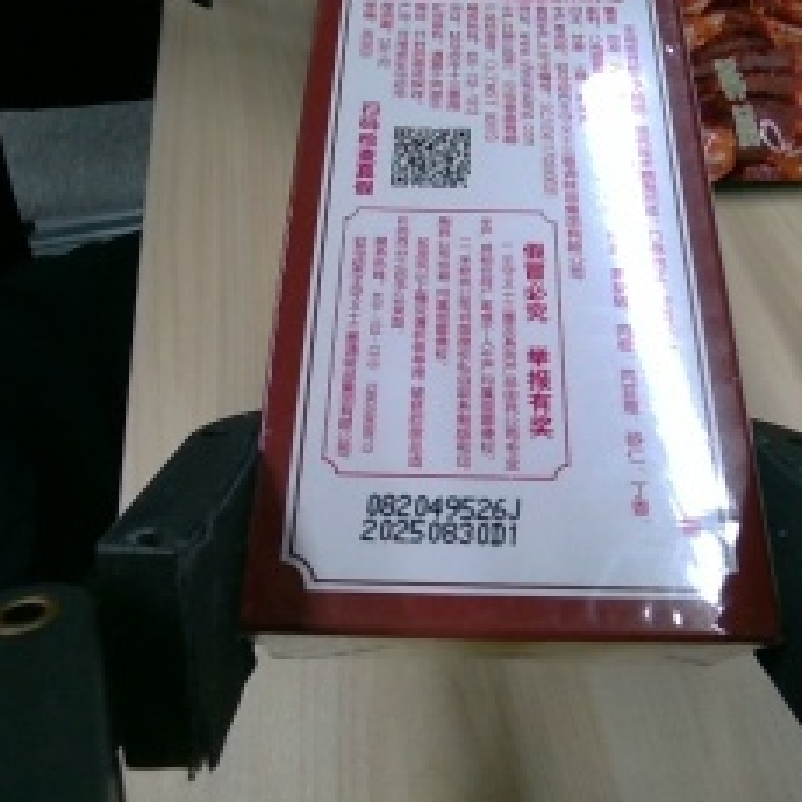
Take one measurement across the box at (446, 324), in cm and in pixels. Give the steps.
True size ~ 5.0 cm
Edges: (277, 324), (727, 324)
Apparent size = 727 - 277 = 450 px
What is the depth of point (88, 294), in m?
0.335
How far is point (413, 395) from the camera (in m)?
0.080
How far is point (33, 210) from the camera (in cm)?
127.2
